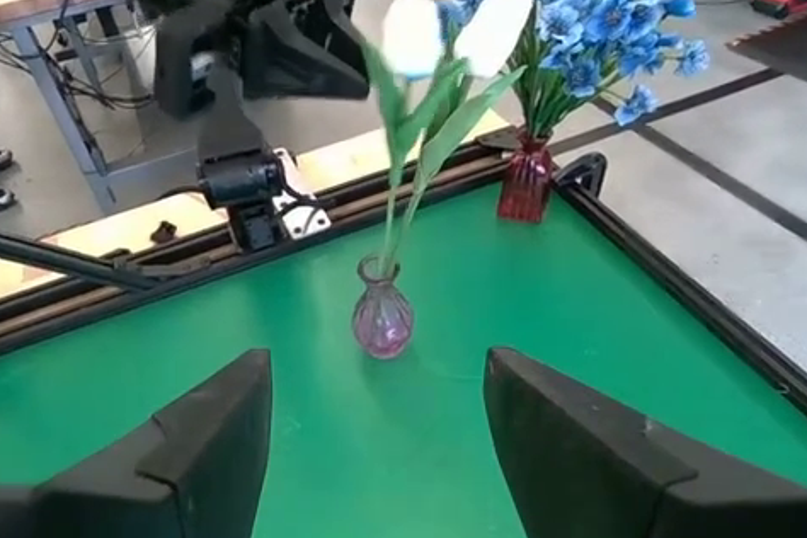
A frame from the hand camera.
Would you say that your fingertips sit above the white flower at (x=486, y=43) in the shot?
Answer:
No.
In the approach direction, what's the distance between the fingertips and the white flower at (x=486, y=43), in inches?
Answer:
Something like 11.3in.
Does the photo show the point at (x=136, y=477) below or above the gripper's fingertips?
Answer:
The point at (x=136, y=477) appears below the gripper's fingertips in the photo.
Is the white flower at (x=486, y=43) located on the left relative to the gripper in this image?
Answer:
No
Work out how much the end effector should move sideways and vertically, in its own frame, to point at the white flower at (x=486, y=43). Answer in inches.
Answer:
Shift 3.7in to the right and 2.9in up.
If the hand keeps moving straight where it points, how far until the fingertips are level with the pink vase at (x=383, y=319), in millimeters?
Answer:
Close to 371mm.
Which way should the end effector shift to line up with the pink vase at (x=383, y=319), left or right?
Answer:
The answer is right.
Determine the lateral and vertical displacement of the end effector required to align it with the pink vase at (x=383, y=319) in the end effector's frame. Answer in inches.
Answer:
The gripper should go 1.8in to the right and 6.2in down.
